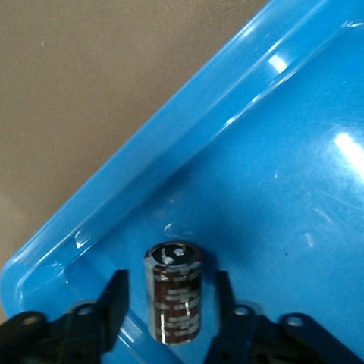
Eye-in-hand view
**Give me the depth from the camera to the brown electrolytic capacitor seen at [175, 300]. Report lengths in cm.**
Depth: 14.6 cm.

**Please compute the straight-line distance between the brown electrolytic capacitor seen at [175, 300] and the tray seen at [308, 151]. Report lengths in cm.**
I'd say 9.6 cm.

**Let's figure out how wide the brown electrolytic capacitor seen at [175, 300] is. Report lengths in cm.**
2.8 cm wide.

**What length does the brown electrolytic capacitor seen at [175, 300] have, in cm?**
Probably 5.4 cm.

